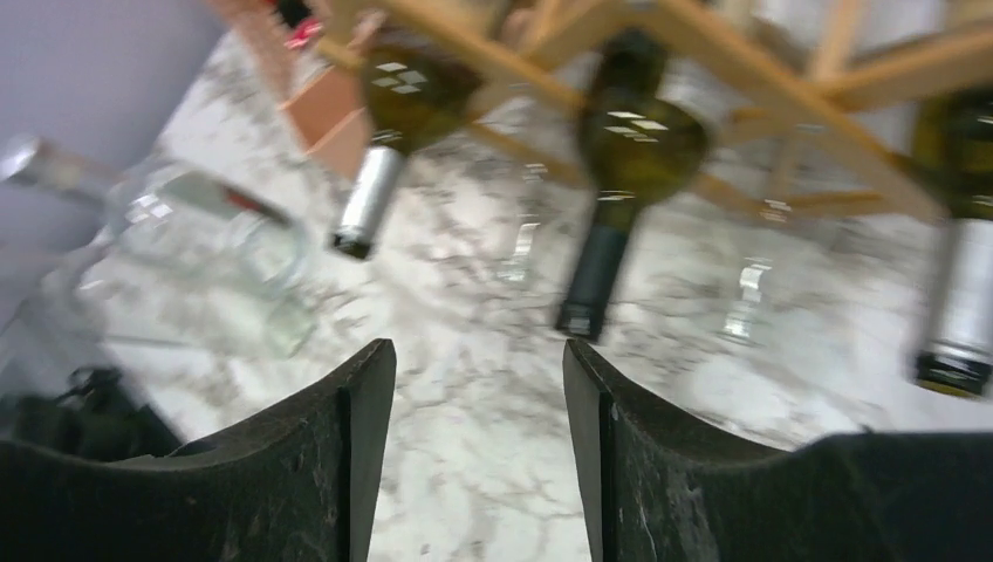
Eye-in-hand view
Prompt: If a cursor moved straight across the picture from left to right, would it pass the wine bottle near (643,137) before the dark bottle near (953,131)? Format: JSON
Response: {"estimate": "yes"}

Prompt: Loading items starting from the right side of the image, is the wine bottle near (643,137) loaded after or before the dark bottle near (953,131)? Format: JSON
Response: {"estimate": "after"}

